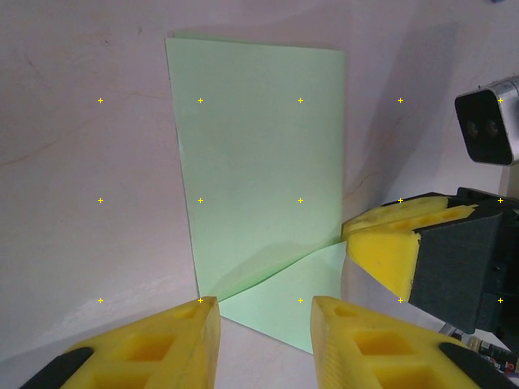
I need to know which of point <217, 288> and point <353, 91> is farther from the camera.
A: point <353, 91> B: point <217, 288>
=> A
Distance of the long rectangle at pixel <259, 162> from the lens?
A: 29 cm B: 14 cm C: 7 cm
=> B
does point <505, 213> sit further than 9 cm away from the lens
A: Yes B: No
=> A
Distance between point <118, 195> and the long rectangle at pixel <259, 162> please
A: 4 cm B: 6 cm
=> B
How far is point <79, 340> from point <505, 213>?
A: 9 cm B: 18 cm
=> B
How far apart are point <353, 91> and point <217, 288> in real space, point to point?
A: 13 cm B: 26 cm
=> A
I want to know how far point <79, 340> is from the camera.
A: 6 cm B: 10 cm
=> B
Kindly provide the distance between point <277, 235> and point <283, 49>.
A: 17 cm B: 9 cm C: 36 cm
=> B
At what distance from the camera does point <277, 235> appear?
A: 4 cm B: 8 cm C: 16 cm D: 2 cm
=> C
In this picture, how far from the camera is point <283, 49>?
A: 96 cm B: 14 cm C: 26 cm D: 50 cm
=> B
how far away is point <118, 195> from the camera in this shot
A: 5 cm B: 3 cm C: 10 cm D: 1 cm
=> C
